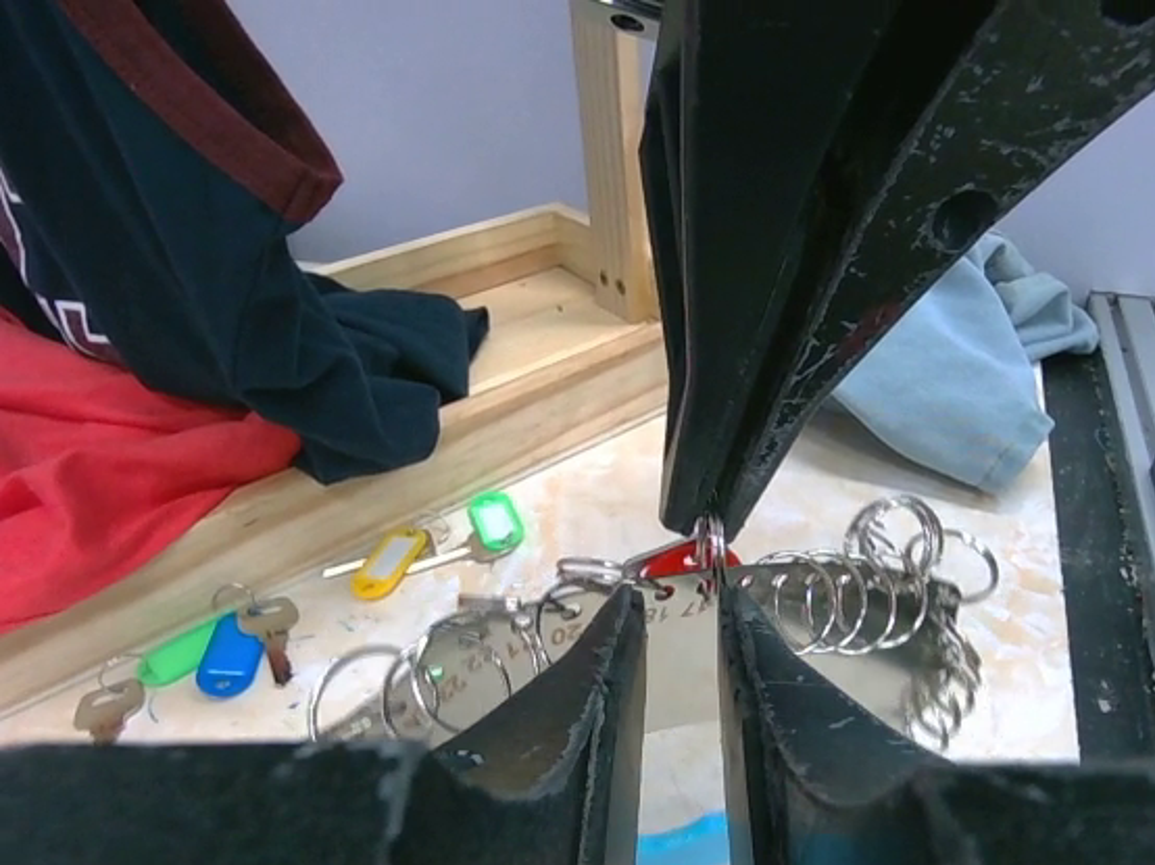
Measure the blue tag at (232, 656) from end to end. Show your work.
True span ≈ 3.0 cm
Opposite edges: (216, 696), (243, 633)
Span in pixels = √((243 - 216)² + (696 - 633)²) = 69 px
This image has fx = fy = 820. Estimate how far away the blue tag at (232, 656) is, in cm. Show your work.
Distance from the camera = focal length · true span / span in pixels = 820 · 3.0 / 69 = 35.7 cm
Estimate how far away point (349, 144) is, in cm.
69.9
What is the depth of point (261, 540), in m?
0.36
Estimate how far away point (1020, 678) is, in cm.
33.3
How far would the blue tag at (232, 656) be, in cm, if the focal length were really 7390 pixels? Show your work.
Distance from the camera = focal length · true span / span in pixels = 7390 · 3.0 / 69 = 321.3 cm
